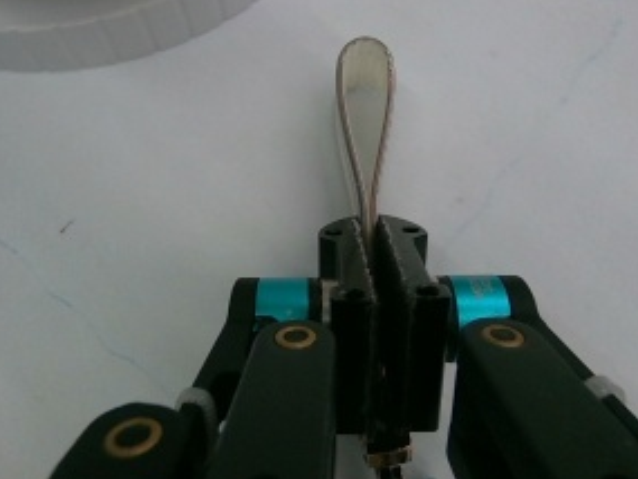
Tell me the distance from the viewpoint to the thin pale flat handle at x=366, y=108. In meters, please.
It's 0.121 meters away.

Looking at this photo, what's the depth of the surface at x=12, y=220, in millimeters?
The depth is 116 millimeters.

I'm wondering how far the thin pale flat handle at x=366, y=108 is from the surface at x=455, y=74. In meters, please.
Estimated: 0.030 meters.

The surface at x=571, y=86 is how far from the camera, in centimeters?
The camera is 13.1 centimeters from the surface at x=571, y=86.

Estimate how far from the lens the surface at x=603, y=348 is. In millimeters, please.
I'd say 111 millimeters.

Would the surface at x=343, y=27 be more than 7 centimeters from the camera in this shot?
Yep.

